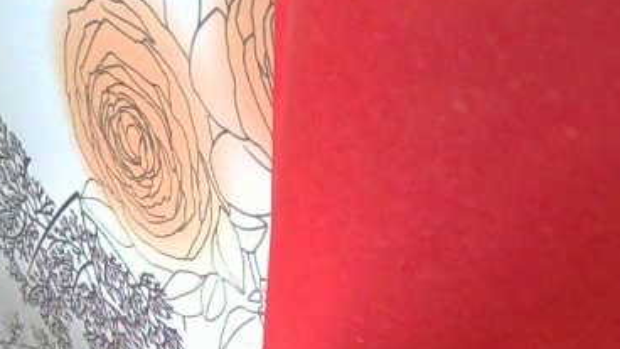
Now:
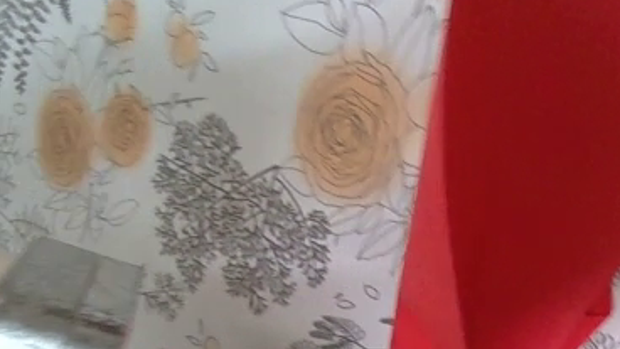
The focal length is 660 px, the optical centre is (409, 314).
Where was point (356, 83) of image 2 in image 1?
[113, 41]
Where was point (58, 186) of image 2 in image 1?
out of view
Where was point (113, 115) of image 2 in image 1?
out of view
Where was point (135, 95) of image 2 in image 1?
out of view
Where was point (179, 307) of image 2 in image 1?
out of view
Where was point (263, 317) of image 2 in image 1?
out of view
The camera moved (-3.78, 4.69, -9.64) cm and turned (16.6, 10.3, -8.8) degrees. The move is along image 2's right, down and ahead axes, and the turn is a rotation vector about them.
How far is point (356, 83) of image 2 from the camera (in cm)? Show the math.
In image 1: (113, 41)
Lens distortion: small
With the camera's turn undone = (113, 41) rotated by (-16.6, -10.3, 8.8) degrees = (23, 181)
Shift in x = 23 - 356 = -333 px
Pixels from centre = 23 - 409 = -386 px
Depth = (focal length * move right - pixels from centre * move ahead) / shift = (660 * (-3.78) - (-386) * (-9.64)) / (-333) = (-2494.8 - 3721.04) / (-333) = -6215.84 / (-333) = 18.7 cm
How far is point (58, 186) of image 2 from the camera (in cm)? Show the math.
In image 1: out of view, so can't triangulate
Estimated depth: about 27.2 cm
